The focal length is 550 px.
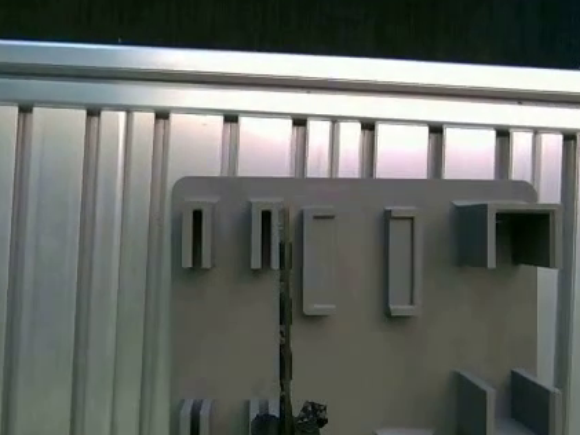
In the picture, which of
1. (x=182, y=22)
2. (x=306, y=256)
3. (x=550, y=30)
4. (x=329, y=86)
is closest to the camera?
(x=306, y=256)

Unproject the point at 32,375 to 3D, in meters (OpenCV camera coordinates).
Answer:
(-0.146, 0.090, 0.300)

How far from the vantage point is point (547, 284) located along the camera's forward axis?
0.33m

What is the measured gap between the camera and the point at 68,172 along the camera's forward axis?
30.1cm

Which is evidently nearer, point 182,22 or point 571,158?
point 571,158

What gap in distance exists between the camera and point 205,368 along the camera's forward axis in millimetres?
304

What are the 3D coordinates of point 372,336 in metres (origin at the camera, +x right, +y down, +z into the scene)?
(0.046, 0.067, 0.312)

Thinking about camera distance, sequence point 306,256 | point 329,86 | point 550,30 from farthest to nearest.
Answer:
1. point 550,30
2. point 329,86
3. point 306,256

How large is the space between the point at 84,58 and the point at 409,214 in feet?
0.66

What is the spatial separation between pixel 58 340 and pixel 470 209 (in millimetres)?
239

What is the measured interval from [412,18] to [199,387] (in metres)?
1.01

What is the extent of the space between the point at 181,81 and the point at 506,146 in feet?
0.64

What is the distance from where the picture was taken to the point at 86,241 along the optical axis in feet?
0.99

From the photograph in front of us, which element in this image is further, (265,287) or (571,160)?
(571,160)

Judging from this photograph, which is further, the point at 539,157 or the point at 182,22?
the point at 182,22

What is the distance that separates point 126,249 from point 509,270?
0.715ft

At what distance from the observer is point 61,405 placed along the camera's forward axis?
0.30 metres

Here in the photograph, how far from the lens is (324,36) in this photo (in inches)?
43.54

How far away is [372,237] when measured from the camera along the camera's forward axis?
31.1 cm

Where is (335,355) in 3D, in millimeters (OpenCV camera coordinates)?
(25, 78, 310)

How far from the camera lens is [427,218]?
315 mm

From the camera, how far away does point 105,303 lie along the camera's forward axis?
30.4 cm

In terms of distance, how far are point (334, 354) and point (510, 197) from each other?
0.13 m
